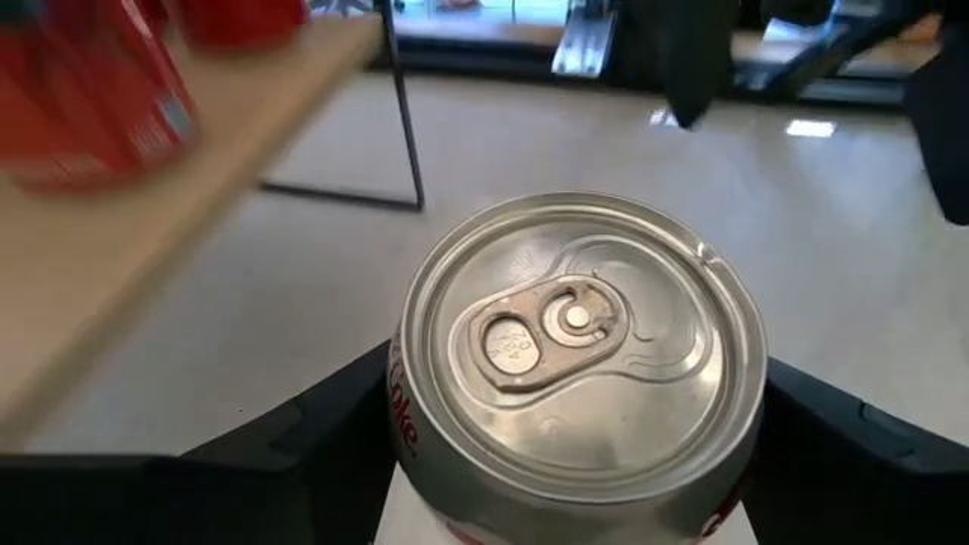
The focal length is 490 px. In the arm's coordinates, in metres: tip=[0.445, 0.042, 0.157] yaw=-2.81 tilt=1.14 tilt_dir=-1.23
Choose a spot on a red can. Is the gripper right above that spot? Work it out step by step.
Red can: at (227, 24)
Going straight down, the gripper lands at: (534, 363)
Offset right in the image ≈ -0.133 m
Offset up in the image ≈ 0.178 m
Image right, in the arm's axes = (cos(yaw), sin(yaw)) = (cos(-2.81), sin(-2.81)) = (-0.946, -0.326)
Image up, in the arm's axes = (-sin(yaw), cos(yaw)) = (0.326, -0.946)
Move = offset right × image right + offset up × image up = -0.133 × (-0.946, -0.326) + 0.178 × (0.326, -0.946) = (0.184, -0.125) m
Goal = tip + move = (0.445, 0.042) + (0.184, -0.125) = (0.629, -0.083) m
Distance to move = √(0.184² + (-0.125)²) = 0.222 m
Lined up (within 0.02 m)? 0.222 ≥ 0.02, so no
